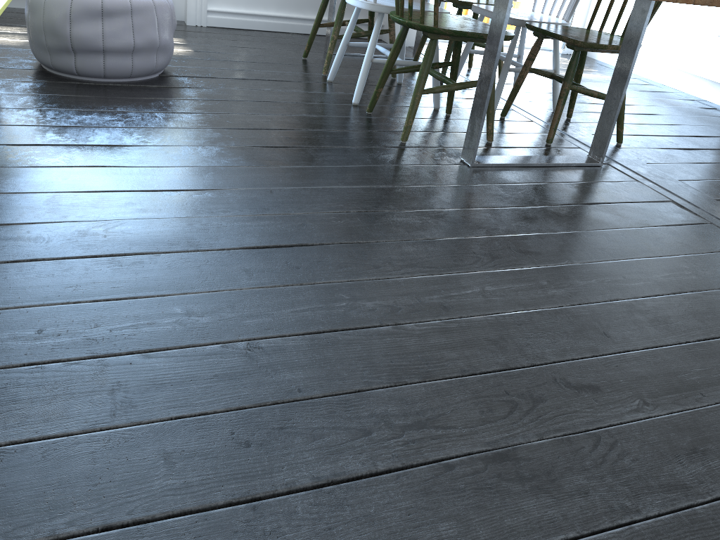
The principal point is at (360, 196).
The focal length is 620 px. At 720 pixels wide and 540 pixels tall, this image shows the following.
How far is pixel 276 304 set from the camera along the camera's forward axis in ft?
4.31

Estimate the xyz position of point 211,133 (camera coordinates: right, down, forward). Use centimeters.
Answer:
(-53, -22, 219)

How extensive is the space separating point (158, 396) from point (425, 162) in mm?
1409

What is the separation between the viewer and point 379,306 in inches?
53.5

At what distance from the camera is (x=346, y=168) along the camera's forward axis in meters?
2.08

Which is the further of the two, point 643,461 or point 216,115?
point 216,115

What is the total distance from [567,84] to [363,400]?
6.25 feet

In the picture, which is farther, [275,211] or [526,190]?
[526,190]

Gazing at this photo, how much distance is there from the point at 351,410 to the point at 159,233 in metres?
0.71

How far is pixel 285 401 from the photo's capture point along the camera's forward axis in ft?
3.48

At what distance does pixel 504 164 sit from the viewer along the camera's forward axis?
2.30 metres

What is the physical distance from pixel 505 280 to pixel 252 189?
77cm

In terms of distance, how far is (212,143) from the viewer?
2.12 m

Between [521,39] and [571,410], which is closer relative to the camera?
[571,410]

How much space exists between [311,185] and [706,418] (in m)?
1.18

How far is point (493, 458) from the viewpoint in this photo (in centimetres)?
101

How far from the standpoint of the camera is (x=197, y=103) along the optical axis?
2.49 meters

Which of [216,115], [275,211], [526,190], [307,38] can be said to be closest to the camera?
[275,211]

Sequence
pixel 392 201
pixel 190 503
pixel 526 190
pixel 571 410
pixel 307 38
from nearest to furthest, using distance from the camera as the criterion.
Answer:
pixel 190 503 → pixel 571 410 → pixel 392 201 → pixel 526 190 → pixel 307 38

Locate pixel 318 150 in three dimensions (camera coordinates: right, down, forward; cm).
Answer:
(-15, -16, 220)

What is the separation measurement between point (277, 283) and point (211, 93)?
1.46 m

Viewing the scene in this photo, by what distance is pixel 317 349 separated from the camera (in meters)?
1.20

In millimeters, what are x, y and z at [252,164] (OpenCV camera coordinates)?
(-345, -101, 1993)
